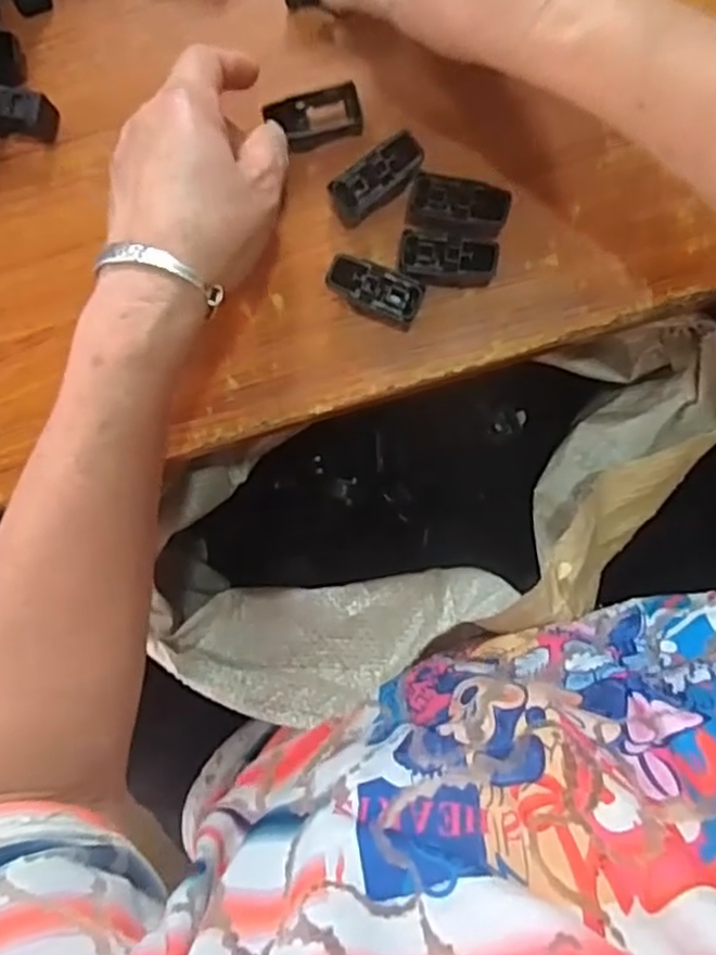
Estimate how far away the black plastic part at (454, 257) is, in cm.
39.8
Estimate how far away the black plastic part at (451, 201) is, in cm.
39.7
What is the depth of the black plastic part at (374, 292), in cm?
40.0
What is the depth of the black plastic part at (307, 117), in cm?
40.1
